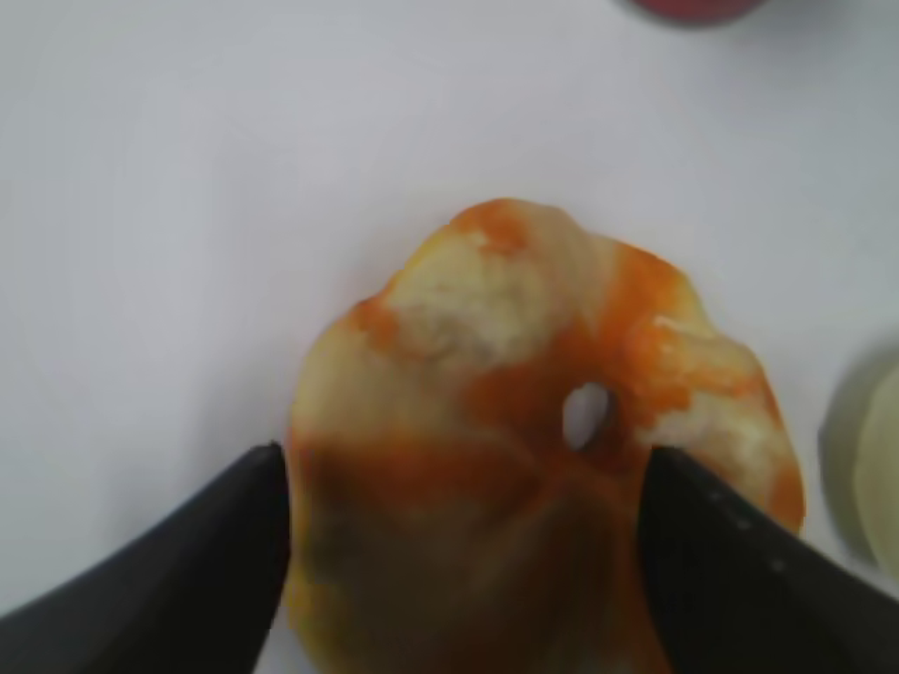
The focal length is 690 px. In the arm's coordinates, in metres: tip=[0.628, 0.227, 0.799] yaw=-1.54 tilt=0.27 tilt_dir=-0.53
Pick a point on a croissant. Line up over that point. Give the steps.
Croissant: pixel (535, 423)
Spot straight below the gripper: (466, 504)
Offset right in the picture: about 0.013 m
Offset up in the picture: about 0.014 m
Picture right, in the arm's axes = (cos(yaw), sin(yaw)) = (cos(-1.54), sin(-1.54)) = (0.031, -1.000)
Picture up, in the arm's axes = (-sin(yaw), cos(yaw)) = (1.000, 0.031)
Move = offset right * picture right + offset up * picture up = 0.013 * (0.031, -1.000) + 0.014 * (1.000, 0.031) = (0.014, -0.013) m
New position = tip + move = (0.628, 0.227) + (0.014, -0.013) = (0.642, 0.214) m
Distance to move = sqrt(0.014^2 + (-0.013)^2) = 0.019 m
Lined up before the move (within 0.02 m)? 0.019 < 0.02, so yes
